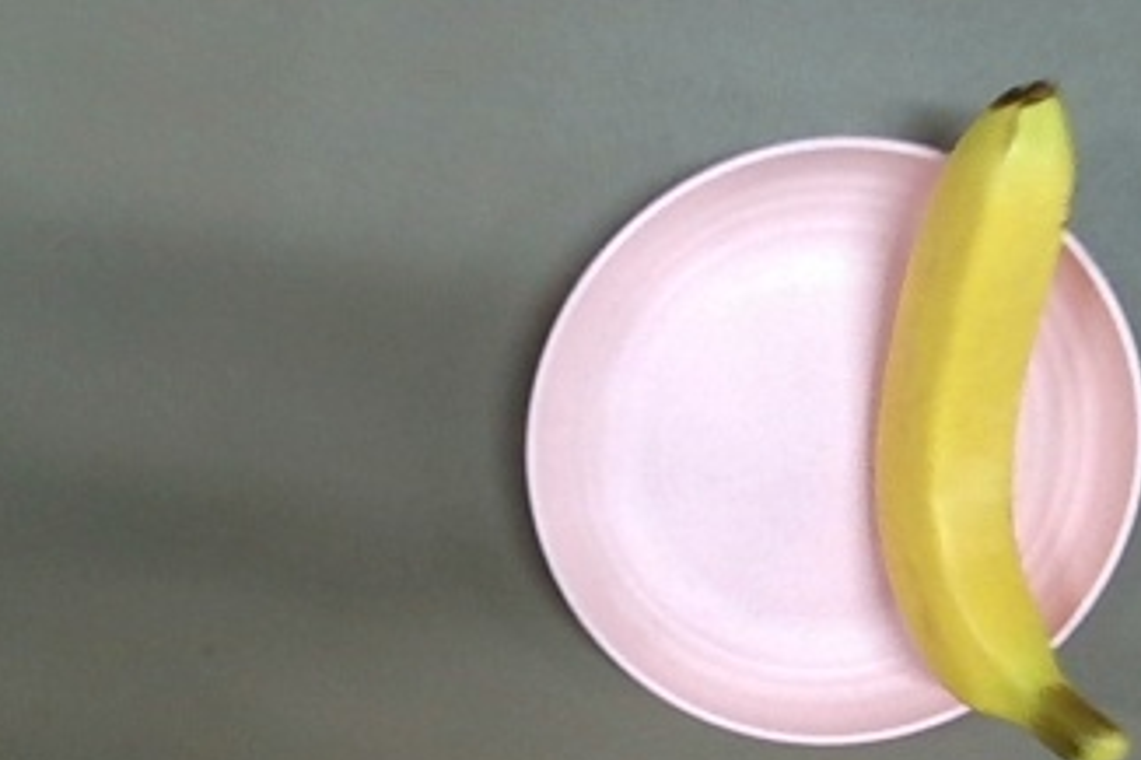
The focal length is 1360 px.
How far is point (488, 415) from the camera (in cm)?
45.8
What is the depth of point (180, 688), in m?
0.48
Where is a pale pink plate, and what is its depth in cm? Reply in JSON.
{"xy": [701, 411], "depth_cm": 44.6}
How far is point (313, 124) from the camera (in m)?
0.44
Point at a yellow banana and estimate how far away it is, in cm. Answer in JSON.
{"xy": [981, 264], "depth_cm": 36.3}
